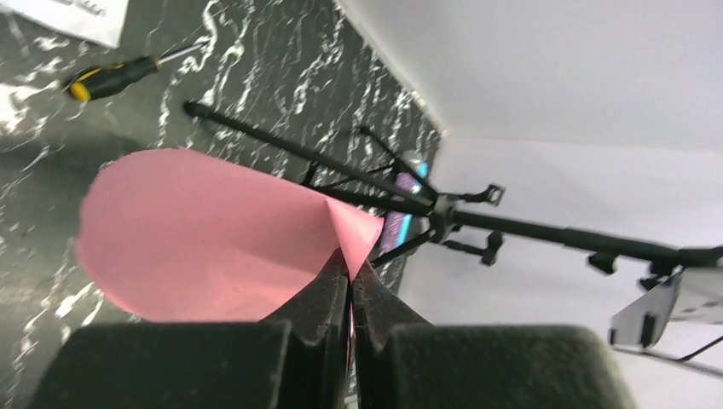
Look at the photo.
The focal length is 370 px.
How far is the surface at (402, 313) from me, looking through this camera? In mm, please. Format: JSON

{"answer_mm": 82}

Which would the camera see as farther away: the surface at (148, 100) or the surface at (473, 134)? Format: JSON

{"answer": "surface at (473, 134)"}

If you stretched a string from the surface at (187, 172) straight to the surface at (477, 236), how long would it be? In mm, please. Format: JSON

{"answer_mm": 893}

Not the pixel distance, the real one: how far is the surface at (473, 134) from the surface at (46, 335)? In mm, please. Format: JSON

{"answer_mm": 989}

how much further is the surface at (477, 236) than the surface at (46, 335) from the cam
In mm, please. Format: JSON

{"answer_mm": 620}

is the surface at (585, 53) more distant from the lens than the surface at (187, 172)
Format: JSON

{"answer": true}

